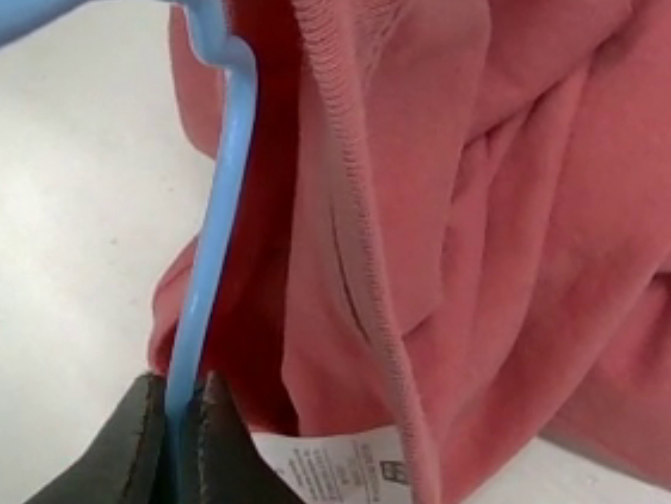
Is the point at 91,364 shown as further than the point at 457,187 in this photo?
Yes

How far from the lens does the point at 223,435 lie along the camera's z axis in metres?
0.11

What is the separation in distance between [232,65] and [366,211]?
2.8cm

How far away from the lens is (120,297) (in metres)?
0.34

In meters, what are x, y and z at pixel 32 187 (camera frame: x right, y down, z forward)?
(-0.121, -0.026, 0.366)

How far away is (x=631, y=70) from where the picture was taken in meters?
0.25

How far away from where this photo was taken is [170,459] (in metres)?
0.11

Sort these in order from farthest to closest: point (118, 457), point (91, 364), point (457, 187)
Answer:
point (91, 364) → point (457, 187) → point (118, 457)

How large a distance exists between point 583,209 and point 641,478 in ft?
0.28

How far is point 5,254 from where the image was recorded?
0.36 metres

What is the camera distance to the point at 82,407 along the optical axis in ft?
1.10

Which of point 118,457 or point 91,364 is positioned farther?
point 91,364

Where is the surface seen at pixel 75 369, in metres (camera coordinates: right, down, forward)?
(-0.096, 0.043, 0.340)

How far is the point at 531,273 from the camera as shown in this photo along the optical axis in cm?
25.5

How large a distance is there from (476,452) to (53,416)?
0.16 meters

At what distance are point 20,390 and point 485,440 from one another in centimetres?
17.6

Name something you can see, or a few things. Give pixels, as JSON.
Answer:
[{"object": "light-blue wire hanger", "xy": [216, 223]}]

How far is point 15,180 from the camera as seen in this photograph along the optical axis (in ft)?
1.21
